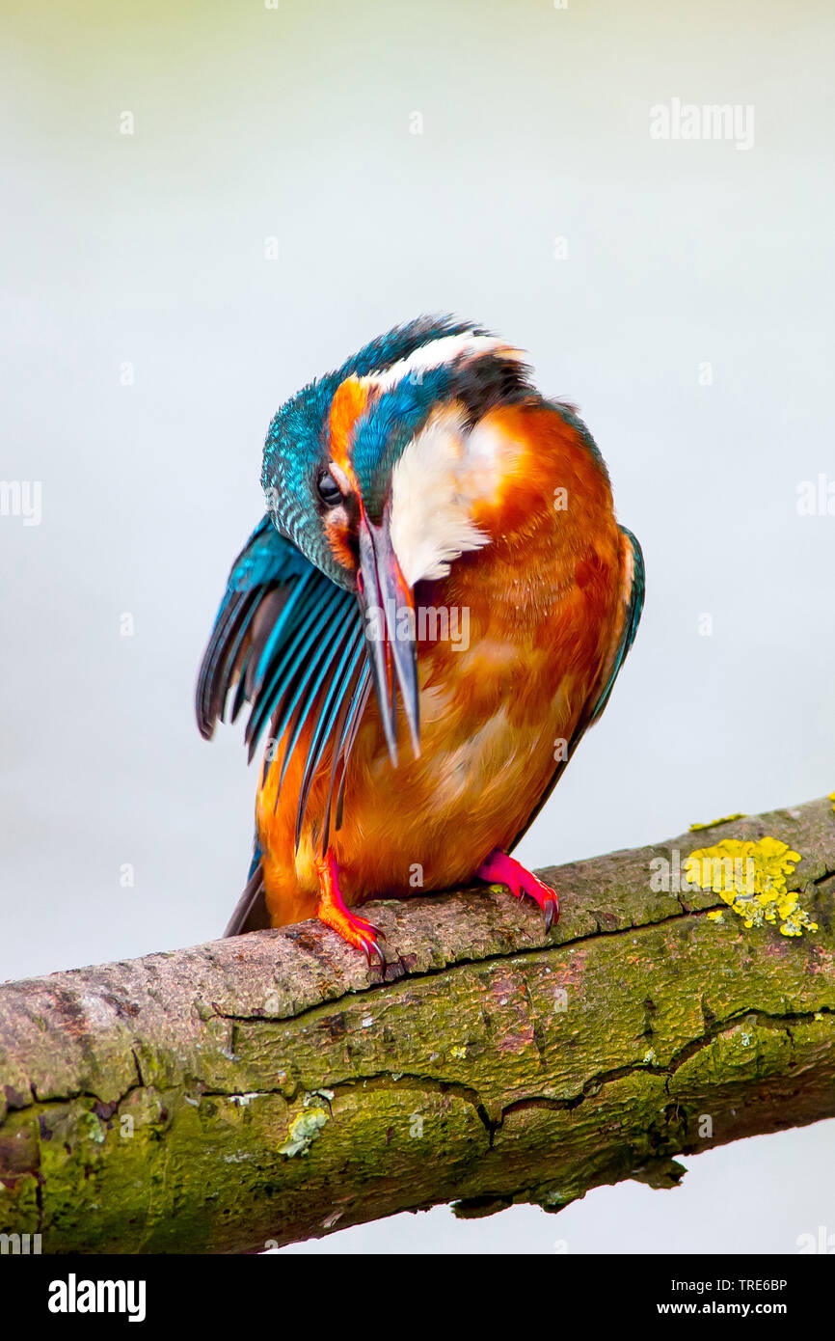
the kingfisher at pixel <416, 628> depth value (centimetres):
29.1
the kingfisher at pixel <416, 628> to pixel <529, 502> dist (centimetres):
2.6
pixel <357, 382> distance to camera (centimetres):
29.1
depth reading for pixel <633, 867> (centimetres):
31.0
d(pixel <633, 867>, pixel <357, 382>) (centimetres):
8.9
